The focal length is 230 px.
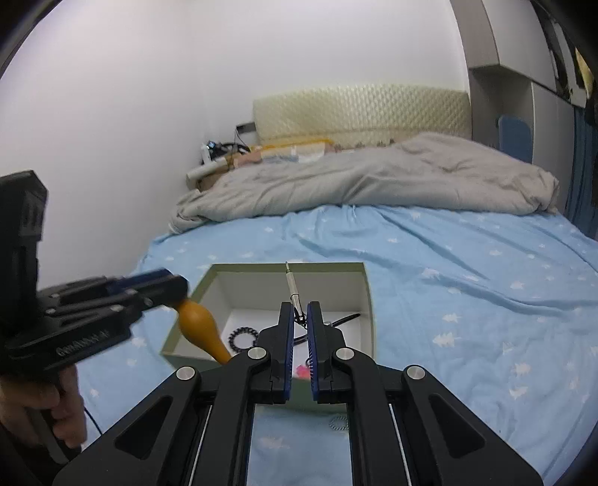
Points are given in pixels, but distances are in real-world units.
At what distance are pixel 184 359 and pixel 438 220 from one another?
65.6cm

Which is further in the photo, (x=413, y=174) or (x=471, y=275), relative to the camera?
(x=413, y=174)

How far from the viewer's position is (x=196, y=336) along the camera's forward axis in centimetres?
15.1

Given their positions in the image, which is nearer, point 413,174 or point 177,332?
point 177,332

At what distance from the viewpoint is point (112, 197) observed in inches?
34.69

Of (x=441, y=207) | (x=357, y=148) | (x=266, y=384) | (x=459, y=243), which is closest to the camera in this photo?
(x=266, y=384)

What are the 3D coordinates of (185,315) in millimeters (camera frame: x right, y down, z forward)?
(-83, 49, 153)

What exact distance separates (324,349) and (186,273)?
557 millimetres

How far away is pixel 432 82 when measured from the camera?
1.202 metres

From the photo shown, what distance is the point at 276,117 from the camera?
5.146 feet

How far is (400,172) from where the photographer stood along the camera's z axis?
0.718 meters

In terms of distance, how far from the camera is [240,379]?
0.063 m

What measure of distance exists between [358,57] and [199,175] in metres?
1.515

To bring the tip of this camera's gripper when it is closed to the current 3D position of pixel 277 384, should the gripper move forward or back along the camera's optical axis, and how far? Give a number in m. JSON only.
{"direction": "back", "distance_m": 0.063}

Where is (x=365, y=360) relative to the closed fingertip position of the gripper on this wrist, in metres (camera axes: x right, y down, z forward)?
(0.023, 0.003, -0.056)

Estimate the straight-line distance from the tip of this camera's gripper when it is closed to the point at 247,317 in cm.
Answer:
29.2

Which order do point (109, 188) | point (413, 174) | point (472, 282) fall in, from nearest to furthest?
point (472, 282) < point (413, 174) < point (109, 188)

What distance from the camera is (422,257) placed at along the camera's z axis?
444 mm

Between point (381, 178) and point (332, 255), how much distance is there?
0.327 m

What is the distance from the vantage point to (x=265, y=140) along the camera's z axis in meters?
1.677

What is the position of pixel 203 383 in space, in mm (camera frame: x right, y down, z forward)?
(-32, 46, 65)

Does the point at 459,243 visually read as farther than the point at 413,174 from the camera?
No

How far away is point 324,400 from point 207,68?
2.281m

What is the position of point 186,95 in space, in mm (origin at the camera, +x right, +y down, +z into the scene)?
(-862, -1213, 1351)

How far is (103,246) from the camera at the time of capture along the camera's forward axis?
0.838 metres

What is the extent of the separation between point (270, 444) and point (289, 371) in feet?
0.766

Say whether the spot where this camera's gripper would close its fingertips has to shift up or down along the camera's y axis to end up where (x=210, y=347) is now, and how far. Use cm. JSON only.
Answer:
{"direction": "down", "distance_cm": 3.8}
